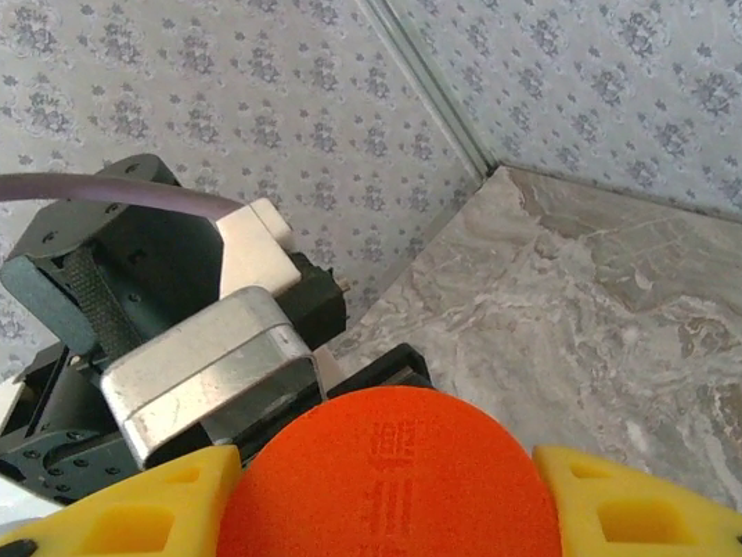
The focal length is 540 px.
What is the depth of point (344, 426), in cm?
8.7
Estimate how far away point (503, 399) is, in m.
0.609
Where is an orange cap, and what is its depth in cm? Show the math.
Pixel: (395, 493)
Opposite edges: (231, 495), (550, 495)
Size in pixels = 550 − 231 = 319 px
Physical size ≈ 4.7 cm
Depth = focal length × physical size ÷ size in pixels = 540 × 4.7 ÷ 319 = 8.0 cm
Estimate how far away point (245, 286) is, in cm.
13.6
